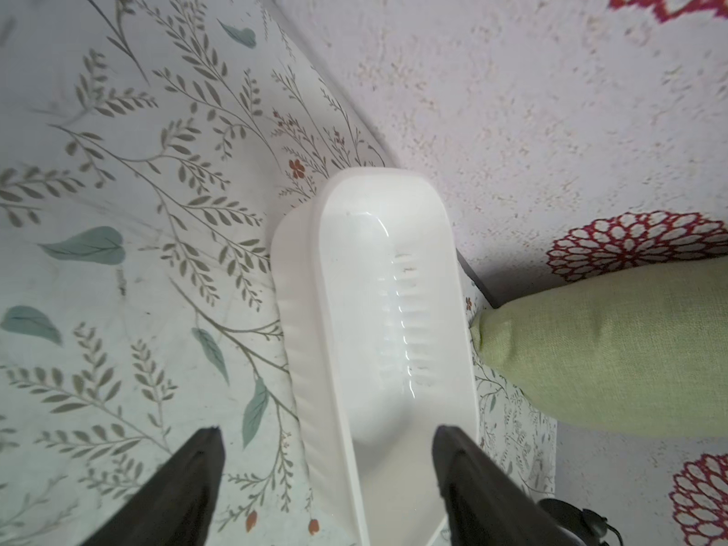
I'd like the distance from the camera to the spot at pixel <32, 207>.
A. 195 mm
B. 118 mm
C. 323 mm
B. 118 mm
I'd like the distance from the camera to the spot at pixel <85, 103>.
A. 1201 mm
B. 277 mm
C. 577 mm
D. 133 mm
D. 133 mm
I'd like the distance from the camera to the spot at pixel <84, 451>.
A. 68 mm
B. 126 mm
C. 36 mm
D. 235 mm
B. 126 mm
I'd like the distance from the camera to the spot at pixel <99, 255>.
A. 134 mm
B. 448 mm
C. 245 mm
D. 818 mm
A. 134 mm
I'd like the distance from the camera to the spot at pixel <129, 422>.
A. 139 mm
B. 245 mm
A. 139 mm
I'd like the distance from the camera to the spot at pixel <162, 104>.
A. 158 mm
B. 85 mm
A. 158 mm
